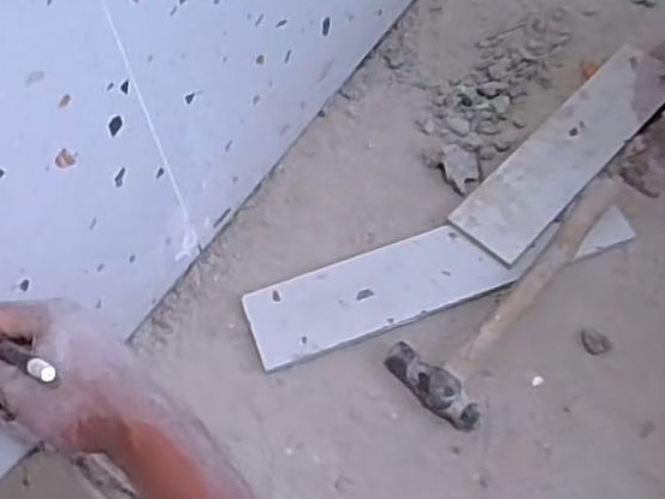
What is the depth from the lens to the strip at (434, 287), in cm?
77.2
